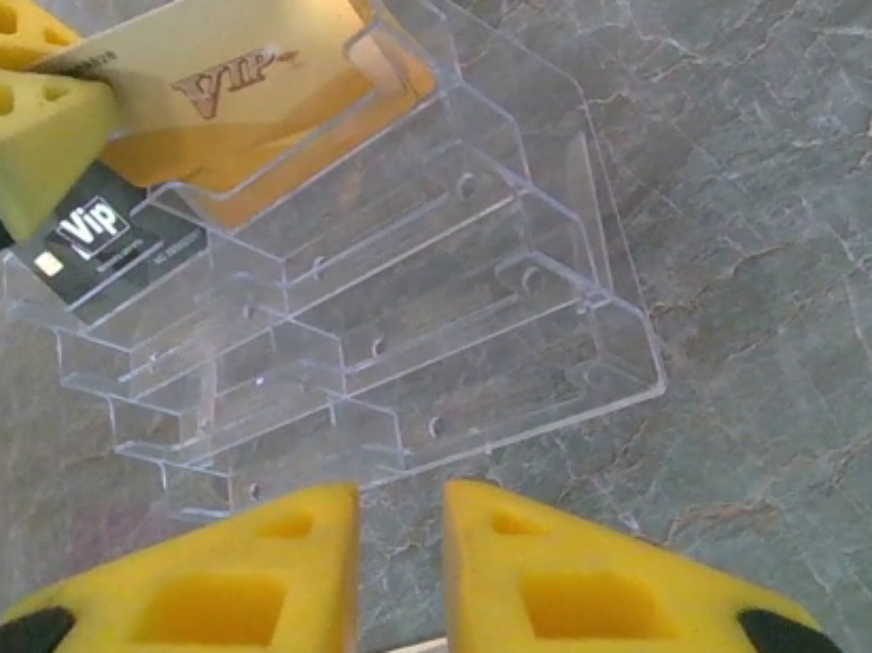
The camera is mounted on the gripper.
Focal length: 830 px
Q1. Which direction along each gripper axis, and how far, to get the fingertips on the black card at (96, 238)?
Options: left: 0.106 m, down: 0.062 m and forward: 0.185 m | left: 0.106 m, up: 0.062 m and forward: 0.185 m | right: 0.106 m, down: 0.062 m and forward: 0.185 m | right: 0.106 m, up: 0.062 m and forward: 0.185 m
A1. left: 0.106 m, down: 0.062 m and forward: 0.185 m

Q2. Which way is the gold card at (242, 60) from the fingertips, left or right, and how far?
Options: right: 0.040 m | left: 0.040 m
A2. left: 0.040 m

